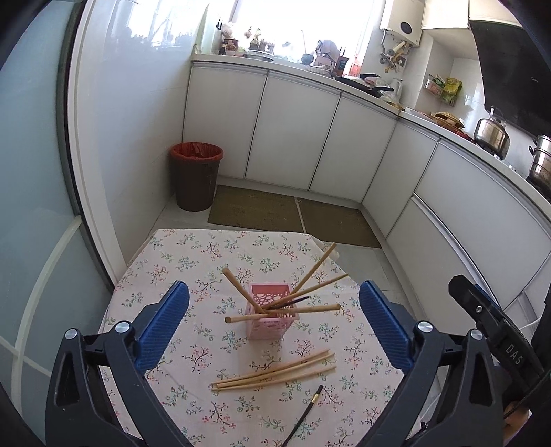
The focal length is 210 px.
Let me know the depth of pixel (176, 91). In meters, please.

about 0.749m

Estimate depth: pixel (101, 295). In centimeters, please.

about 32.7cm

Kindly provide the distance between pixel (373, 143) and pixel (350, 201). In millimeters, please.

about 434mm

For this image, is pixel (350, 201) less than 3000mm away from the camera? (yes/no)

yes

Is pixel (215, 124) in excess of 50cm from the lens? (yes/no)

yes

